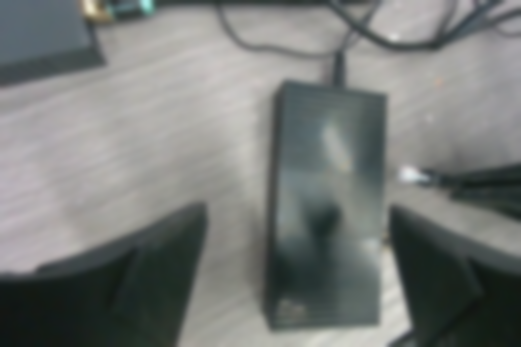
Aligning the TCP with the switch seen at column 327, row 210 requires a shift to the right.
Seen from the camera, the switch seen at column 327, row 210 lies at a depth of 178 mm.
